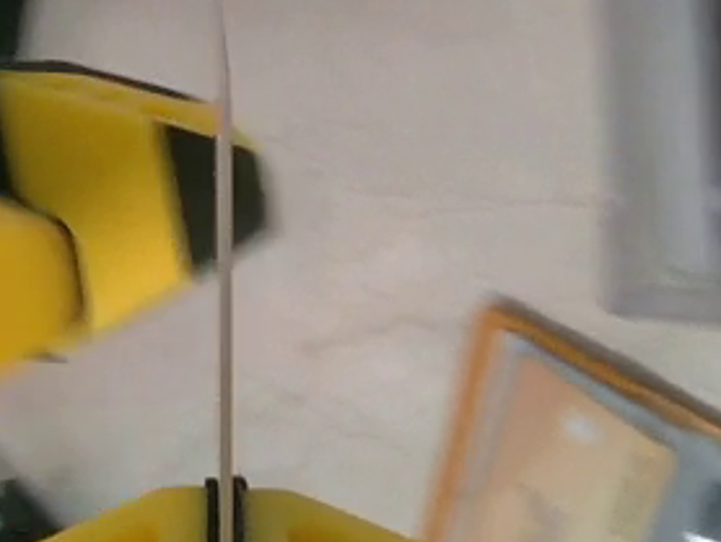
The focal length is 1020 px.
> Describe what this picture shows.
A blurry close view of a pale, faintly veined surface with a yellow and black object at the left, an orange-edged rectangular item at the lower right, a grey item at the upper right, and yellow gripper parts at the bottom edge.
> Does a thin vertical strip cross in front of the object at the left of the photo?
Yes, it does.
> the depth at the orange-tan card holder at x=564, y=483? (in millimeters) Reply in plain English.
Seen from the camera, the orange-tan card holder at x=564, y=483 lies at a depth of 314mm.
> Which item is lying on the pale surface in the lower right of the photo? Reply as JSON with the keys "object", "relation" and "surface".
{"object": "orange-edged rectangular item", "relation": "on", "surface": "pale veined surface"}
